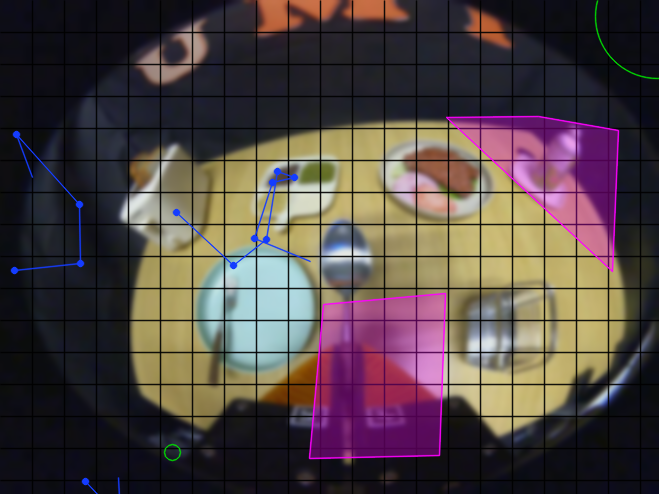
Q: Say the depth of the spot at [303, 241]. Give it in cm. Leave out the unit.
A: 36.5
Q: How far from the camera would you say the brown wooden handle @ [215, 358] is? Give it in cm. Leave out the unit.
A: 24.9
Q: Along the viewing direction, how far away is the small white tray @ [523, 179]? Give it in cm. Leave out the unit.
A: 31.1
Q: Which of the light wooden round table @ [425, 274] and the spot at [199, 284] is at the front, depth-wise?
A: light wooden round table @ [425, 274]
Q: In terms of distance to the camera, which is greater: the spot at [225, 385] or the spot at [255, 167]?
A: spot at [255, 167]
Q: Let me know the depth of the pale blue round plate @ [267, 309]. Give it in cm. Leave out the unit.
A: 31.3
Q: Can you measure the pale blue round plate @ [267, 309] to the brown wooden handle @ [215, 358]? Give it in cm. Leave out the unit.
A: 11.8
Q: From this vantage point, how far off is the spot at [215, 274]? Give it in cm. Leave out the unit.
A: 34.6
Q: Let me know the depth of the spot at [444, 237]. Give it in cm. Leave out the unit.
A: 30.7
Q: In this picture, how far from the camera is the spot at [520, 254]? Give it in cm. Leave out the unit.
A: 25.9
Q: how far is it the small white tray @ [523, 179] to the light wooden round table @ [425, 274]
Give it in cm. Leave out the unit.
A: 33.5
